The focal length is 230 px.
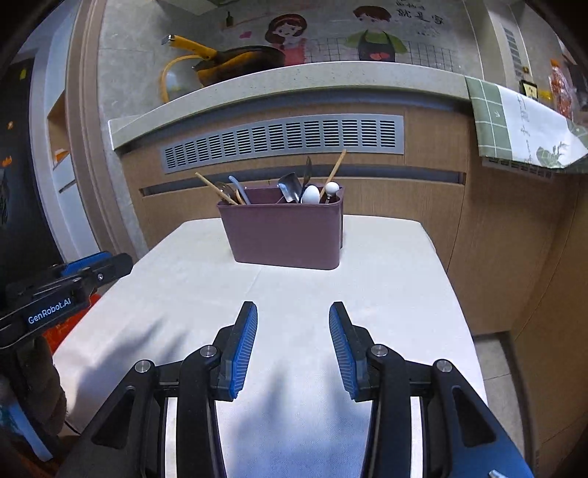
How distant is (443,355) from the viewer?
0.587 feet

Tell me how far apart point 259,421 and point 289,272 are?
219mm

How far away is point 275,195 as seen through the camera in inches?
14.58

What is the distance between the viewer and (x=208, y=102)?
1.267 ft

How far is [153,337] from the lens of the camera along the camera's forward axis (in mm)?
240

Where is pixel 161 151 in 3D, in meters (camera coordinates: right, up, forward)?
(-0.356, 0.265, 0.498)

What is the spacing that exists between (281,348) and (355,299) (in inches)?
4.45

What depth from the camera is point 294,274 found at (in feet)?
1.090

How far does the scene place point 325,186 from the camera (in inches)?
12.80

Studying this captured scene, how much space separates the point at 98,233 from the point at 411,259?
0.881 m

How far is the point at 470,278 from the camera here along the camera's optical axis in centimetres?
46.7

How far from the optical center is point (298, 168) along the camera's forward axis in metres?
0.456

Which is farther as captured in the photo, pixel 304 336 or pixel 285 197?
pixel 285 197

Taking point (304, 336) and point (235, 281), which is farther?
point (235, 281)

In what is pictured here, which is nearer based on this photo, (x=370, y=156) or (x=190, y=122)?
(x=370, y=156)

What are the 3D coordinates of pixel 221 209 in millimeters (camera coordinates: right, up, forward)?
(-109, 61, 327)

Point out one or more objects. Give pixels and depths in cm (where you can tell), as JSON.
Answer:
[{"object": "utensils", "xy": [294, 191], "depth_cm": 34.1}, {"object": "cloth", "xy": [521, 128]}]

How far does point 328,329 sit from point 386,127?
1.234 feet
